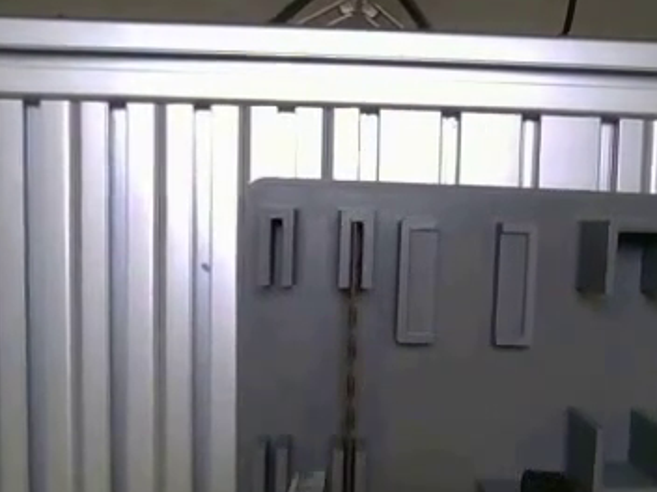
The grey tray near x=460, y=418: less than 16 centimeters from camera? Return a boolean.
False
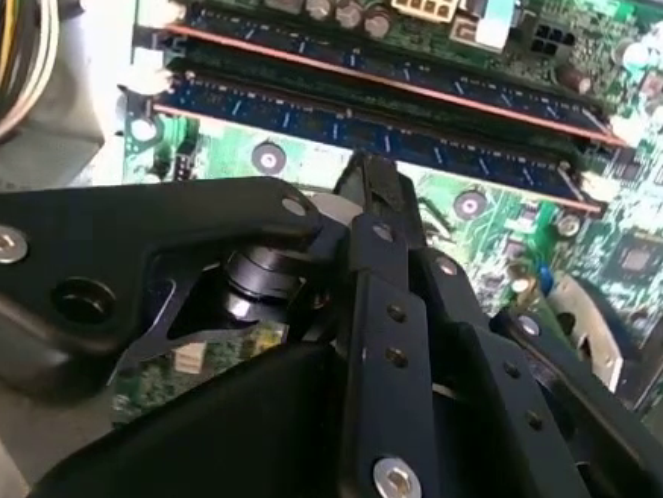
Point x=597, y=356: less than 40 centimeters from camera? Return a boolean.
True
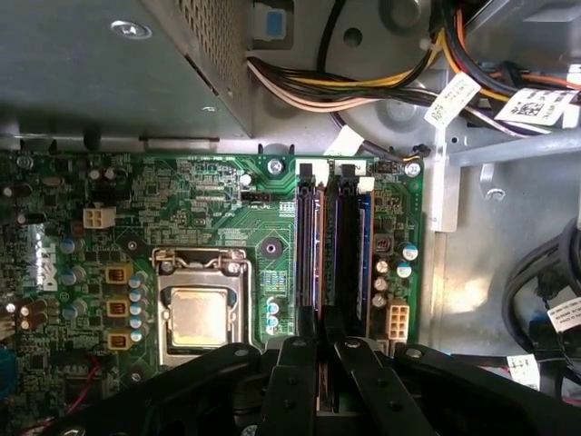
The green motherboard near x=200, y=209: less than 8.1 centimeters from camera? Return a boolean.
False
